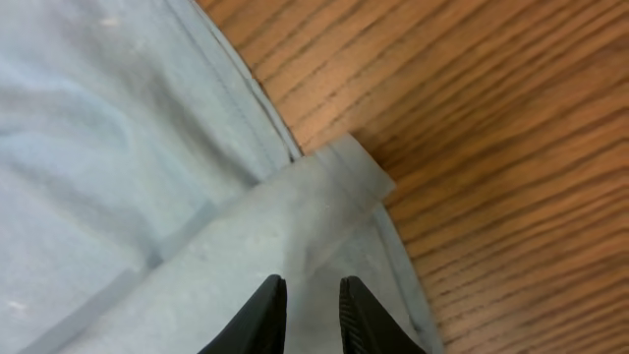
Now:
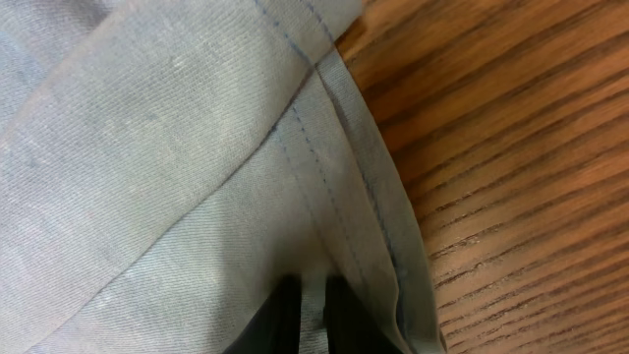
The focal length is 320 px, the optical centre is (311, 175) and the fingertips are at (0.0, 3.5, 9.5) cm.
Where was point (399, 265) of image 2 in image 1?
[418, 330]
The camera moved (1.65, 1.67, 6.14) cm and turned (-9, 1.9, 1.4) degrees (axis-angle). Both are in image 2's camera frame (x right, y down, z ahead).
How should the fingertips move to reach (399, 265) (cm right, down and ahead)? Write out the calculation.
In image 1: (418, 330)
Lens distortion: small
Corrected for the turn = (418, 330) rotated by (9, -1.9, -1.4) degrees = (403, 268)
Disparity in x = 403 - 399 = 4 px, too small to triangulate
Depth by eye ≈ 8.9 cm
Right of the camera = (x - centre x) · depth / focal length = (399 - 311) · 8.9 / 320 = 2.4 cm
Down from the camera = (y - centre y) · depth / focal length = (265 - 175) · 8.9 / 320 = 2.5 cm
Offset = (right, down, depth) - fingertips = (2.4, 2.5, 8.9) - (0.0, 3.5, 9.5) = (2.4, -1.0, -0.6) cm
If I closed now, would that point be between the fingertips? maybe
